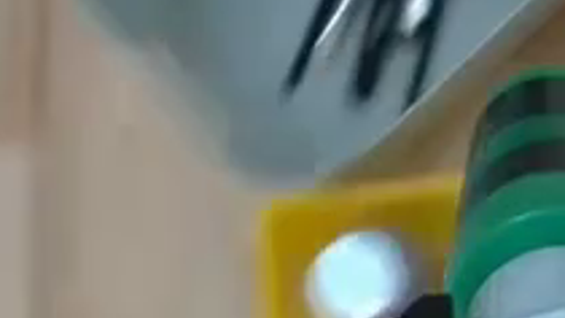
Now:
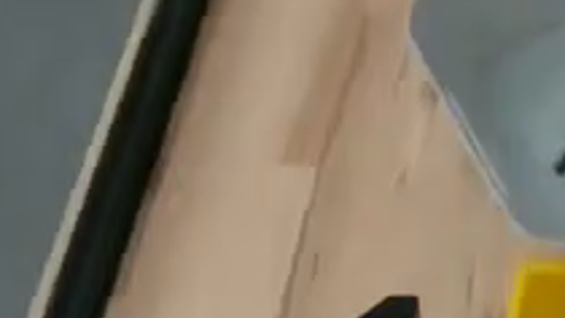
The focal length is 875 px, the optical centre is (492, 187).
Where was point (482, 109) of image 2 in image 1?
[191, 41]
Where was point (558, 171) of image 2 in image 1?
[289, 88]
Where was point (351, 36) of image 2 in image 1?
out of view
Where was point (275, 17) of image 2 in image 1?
out of view
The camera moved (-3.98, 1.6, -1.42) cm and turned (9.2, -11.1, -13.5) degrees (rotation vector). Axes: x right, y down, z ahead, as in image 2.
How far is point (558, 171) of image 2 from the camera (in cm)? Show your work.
Same point in image 1: (289, 88)
Lens distortion: small
Corrected for the turn = (289, 88) rotated by (-9.2, 11.1, 13.5) degrees = (473, 205)
Disparity in x = 473 - 558 = -85 px
Pixels from centre = 473 - 492 = -19 px
Depth = (focal length · move right - pixels from centre · move ahead) / disparity = (875 · (-3.98) - (-19) · (-1.42)) / (-85) = (-3482.5 - 26.98) / (-85) = -3509.48 / (-85) = 41.3 cm
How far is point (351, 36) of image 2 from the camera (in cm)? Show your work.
Same point in image 1: out of view, so can't triangulate
Estimated depth ≈ 47.1 cm
